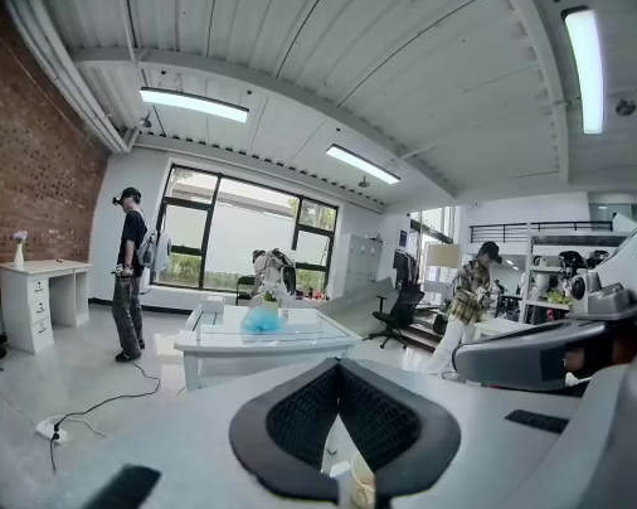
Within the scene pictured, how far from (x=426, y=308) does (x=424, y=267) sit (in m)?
1.379

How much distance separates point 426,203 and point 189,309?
4885mm

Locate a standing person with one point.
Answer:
(127, 274)

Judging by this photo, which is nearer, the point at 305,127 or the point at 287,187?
the point at 305,127

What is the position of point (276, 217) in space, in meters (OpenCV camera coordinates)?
(-0.862, -0.759, 3.846)

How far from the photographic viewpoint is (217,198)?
10.911ft

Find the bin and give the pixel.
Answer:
[361,480]

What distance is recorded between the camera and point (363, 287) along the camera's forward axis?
379.3cm

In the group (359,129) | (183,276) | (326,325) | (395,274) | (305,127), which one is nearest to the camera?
(326,325)

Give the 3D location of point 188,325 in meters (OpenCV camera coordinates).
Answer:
(-0.557, 0.294, 0.703)

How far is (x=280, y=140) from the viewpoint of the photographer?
2.630 metres

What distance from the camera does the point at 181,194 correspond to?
303.4cm

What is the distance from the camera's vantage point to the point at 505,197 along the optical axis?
2170mm

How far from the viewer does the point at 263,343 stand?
687 mm

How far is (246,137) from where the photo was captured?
2.612 metres

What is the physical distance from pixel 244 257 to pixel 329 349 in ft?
10.372

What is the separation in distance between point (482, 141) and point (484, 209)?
4126 millimetres

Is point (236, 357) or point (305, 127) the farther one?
point (305, 127)

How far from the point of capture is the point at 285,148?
2818 mm
